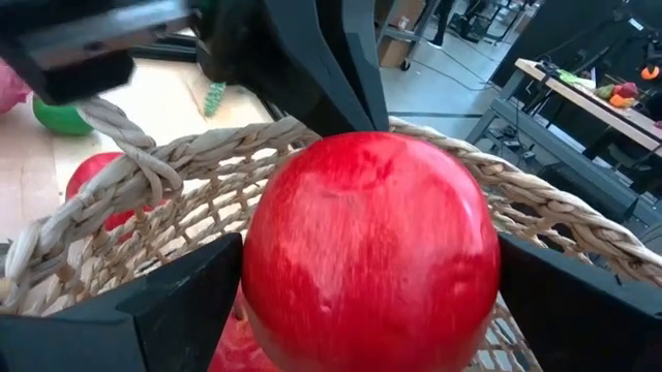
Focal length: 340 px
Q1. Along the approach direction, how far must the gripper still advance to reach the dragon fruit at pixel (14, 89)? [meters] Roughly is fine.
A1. approximately 0.27m

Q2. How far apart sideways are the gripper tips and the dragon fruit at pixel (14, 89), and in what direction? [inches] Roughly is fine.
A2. 14in to the left

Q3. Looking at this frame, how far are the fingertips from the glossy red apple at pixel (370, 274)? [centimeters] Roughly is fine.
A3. approximately 3cm

